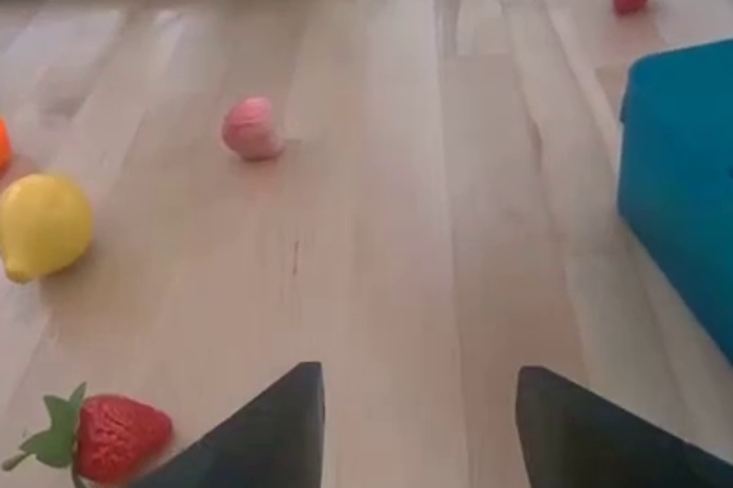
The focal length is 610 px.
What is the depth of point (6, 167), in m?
0.364
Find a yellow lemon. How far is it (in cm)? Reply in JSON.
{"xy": [41, 218], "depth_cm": 27.6}
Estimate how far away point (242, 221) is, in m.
0.311
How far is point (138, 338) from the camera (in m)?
0.268
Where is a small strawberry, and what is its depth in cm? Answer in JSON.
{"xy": [108, 433], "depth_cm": 21.2}
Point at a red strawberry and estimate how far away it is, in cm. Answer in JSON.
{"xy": [628, 4], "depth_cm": 40.4}
